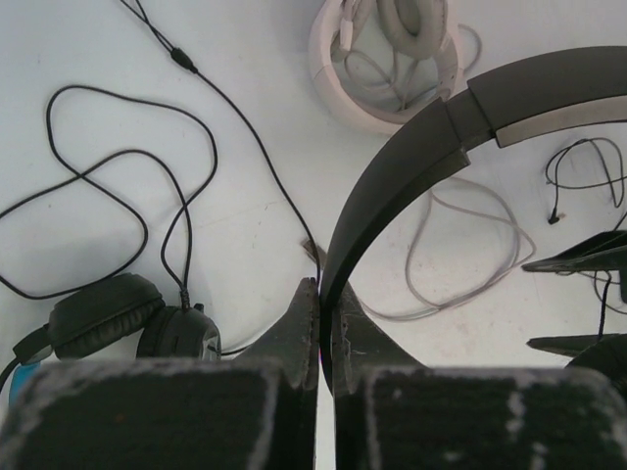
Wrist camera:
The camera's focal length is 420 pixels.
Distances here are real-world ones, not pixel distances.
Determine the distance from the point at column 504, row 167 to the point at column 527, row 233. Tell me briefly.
Best guess: 91 mm.
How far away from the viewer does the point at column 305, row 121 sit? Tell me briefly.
About 512 mm from the camera.
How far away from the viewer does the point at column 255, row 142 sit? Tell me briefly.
That's 501 mm.
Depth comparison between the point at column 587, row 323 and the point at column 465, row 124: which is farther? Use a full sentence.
The point at column 587, row 323 is the more distant one.
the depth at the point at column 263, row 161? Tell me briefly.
I'd estimate 499 mm.
